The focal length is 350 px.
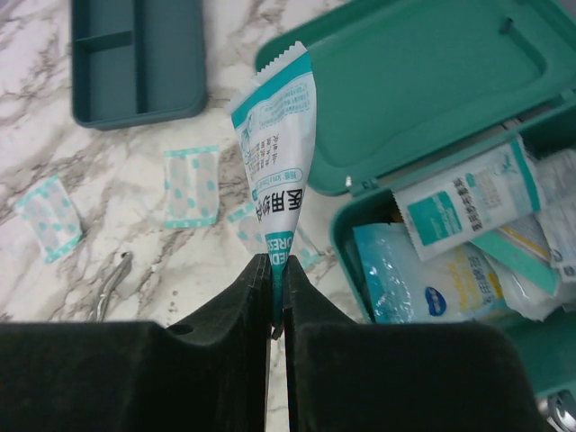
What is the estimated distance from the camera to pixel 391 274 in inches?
10.70

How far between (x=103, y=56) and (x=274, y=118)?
15.66 inches

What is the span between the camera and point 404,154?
0.813 ft

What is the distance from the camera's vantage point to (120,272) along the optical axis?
0.389 m

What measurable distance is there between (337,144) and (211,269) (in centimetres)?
19.1

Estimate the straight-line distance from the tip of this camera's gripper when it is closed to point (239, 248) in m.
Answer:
0.231

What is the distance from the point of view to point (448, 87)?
0.892 ft

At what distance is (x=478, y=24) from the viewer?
0.927ft

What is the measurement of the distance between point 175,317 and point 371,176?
0.869 feet

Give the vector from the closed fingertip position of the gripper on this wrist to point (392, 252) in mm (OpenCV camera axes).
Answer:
(86, 7, 128)

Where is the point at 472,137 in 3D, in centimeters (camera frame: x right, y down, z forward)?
(12.3, -5.5, 23.7)

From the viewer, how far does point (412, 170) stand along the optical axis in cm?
24.5

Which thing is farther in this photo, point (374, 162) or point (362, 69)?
point (362, 69)

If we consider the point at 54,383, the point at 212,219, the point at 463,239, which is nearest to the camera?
the point at 54,383

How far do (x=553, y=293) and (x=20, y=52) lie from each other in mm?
637

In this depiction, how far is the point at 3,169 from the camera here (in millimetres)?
433

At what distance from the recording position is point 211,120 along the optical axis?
0.394 m

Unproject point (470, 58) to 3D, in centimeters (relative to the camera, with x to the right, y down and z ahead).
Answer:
(14.2, -12.7, 27.6)

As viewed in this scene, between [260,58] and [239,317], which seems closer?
[239,317]

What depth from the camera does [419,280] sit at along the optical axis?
27.0 centimetres

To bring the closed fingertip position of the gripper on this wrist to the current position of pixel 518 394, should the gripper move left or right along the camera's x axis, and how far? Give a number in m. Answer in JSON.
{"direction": "right", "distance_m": 0.025}

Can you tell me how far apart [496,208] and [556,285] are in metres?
0.080

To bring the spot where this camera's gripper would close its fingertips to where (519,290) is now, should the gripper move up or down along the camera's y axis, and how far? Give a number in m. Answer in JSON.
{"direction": "down", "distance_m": 0.037}

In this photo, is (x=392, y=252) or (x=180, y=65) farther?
(x=180, y=65)

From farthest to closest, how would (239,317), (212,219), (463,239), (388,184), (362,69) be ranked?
1. (212,219)
2. (362,69)
3. (463,239)
4. (388,184)
5. (239,317)

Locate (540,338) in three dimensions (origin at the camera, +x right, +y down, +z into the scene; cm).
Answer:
(19.7, 9.5, 27.4)

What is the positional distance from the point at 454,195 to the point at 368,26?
0.167 m
